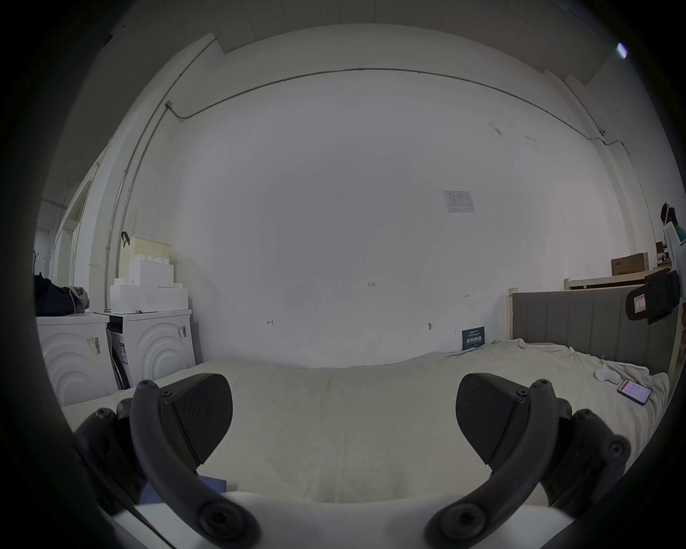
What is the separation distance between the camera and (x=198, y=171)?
1392mm

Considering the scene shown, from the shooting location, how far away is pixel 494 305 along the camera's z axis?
43.45 inches

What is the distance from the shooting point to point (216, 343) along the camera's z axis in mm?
1219

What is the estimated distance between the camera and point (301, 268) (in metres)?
1.223

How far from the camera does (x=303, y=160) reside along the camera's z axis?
130.3 centimetres

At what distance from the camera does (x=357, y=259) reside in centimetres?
120.3

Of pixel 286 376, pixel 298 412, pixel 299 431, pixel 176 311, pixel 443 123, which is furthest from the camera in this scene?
pixel 443 123

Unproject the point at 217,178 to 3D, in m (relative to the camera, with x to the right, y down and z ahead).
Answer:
(-1.060, -0.809, 1.358)

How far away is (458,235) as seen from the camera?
1.168 meters

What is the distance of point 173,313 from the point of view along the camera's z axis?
3.204 ft

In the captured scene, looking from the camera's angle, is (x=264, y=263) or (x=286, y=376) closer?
(x=286, y=376)

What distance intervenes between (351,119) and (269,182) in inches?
32.91

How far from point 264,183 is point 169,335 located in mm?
1218

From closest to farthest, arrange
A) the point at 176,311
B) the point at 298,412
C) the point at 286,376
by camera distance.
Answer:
the point at 298,412
the point at 286,376
the point at 176,311

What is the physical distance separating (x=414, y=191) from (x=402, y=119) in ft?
2.328

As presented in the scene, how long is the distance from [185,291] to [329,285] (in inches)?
41.98

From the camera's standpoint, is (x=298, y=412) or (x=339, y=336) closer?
(x=298, y=412)

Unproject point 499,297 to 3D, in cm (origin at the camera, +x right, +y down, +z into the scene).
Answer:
(105.6, 15.2, 110.5)

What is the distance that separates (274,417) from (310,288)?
2.540 ft

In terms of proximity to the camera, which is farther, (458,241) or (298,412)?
(458,241)

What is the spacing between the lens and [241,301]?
123.5cm

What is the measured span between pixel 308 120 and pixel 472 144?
4.503 ft

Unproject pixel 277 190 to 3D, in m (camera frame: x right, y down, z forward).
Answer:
(-0.461, -0.591, 1.292)
